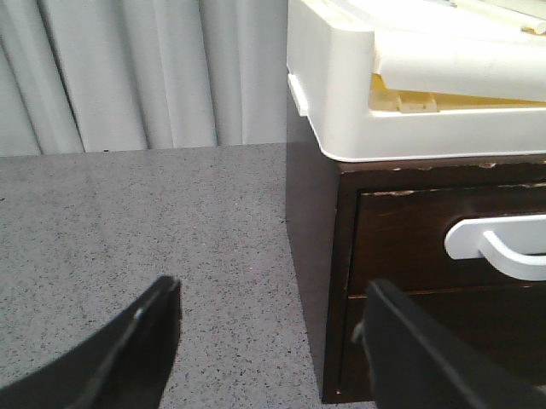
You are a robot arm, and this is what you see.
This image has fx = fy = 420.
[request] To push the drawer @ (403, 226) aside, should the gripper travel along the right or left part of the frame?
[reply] right
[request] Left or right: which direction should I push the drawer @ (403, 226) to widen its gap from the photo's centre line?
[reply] right
